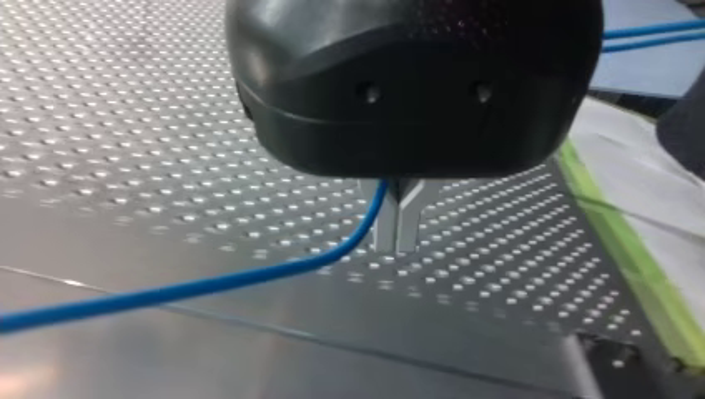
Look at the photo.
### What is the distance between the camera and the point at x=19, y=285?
roughly 0.234m

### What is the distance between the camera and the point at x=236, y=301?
roughly 0.268m

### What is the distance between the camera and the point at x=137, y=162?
roughly 0.336m

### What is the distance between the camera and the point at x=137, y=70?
roughly 0.437m

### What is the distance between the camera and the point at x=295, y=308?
roughly 0.277m

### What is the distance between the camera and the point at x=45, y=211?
roughly 0.275m

